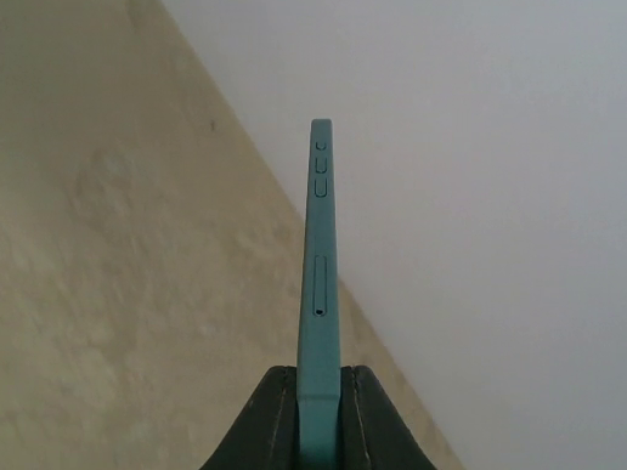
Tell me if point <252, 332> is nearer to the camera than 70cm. Yep
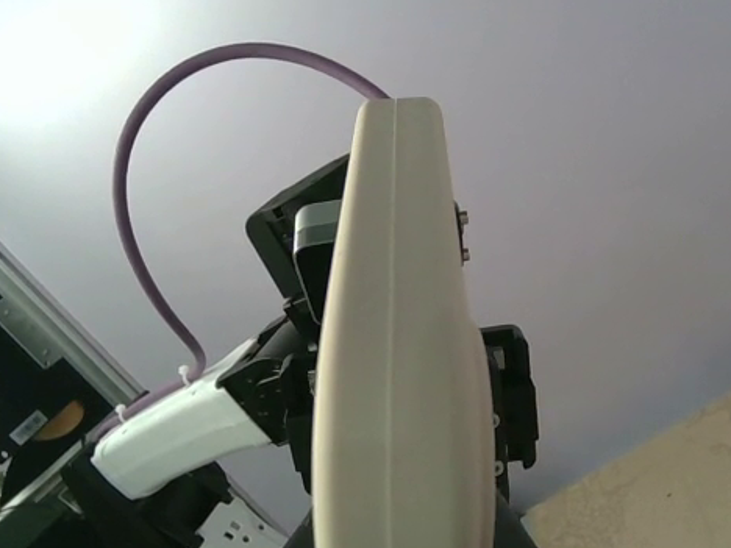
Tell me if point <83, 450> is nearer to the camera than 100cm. Yep
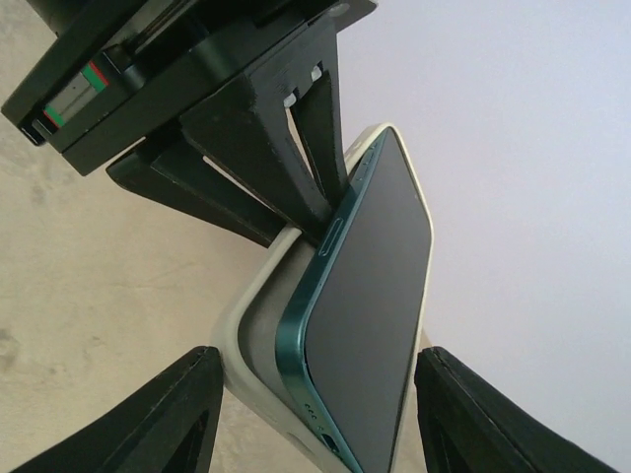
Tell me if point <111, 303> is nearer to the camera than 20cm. Nope
